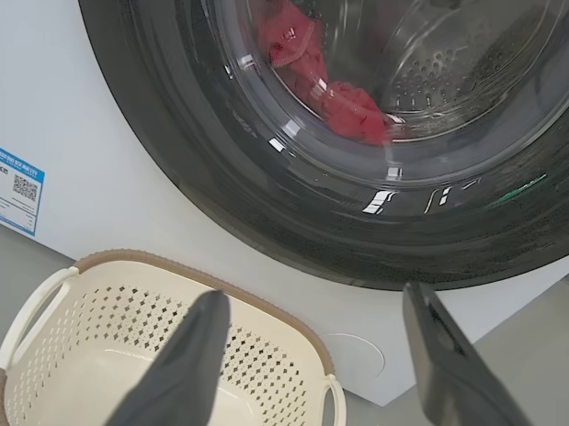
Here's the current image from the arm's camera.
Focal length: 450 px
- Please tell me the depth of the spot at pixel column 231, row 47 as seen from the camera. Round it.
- 38 cm
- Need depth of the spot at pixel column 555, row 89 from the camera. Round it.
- 34 cm
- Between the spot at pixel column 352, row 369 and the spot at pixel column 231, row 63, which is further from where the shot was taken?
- the spot at pixel column 352, row 369
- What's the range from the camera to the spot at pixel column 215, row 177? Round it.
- 39 cm
